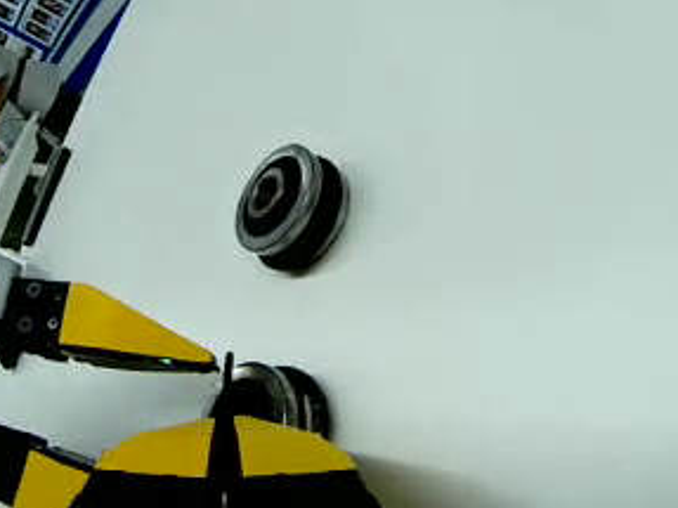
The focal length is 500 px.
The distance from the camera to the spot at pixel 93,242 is 37.4 centimeters.
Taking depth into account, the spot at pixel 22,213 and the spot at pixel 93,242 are 182.5 centimeters apart.
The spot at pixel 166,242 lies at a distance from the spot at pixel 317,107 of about 12.0 centimeters.
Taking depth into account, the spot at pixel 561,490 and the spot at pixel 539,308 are 4.2 centimeters apart.
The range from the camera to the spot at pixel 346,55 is 20.7 centimeters.
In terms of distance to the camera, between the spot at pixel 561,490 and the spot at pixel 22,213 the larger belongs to the spot at pixel 22,213.
